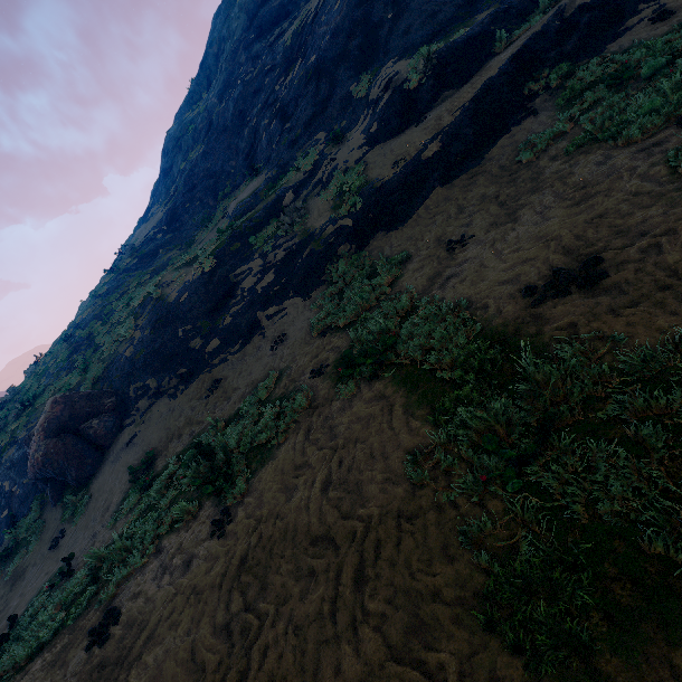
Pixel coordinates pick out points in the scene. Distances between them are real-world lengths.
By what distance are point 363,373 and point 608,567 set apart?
3964mm

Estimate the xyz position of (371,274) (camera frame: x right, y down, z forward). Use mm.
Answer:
(795, -1714, 9279)

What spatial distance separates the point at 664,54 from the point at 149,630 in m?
12.7

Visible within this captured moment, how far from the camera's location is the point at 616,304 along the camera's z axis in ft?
11.2

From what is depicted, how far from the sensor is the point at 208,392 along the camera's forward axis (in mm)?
11330

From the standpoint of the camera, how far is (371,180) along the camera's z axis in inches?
447

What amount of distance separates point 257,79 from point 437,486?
91.2 feet

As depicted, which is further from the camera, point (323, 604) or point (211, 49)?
point (211, 49)

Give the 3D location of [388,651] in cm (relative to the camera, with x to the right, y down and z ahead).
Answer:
(34, 221, 252)

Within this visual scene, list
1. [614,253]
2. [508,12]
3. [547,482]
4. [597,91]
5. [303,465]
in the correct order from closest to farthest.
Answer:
[547,482] → [614,253] → [303,465] → [597,91] → [508,12]

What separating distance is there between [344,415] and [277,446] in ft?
5.04

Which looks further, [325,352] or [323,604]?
[325,352]

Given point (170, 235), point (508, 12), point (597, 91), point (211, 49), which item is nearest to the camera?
point (597, 91)

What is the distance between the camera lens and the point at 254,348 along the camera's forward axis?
1148cm

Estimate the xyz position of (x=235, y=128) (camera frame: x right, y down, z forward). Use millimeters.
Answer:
(-7090, -14264, 24192)

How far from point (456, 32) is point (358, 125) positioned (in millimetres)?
4301

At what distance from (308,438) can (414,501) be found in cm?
257

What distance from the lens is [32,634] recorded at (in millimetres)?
6460

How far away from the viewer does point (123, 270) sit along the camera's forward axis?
2480 cm

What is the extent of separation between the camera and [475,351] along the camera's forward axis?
4.15 m

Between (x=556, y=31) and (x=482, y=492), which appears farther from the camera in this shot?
(x=556, y=31)

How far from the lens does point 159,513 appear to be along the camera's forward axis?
739 centimetres

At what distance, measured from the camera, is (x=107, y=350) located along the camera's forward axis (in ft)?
59.2
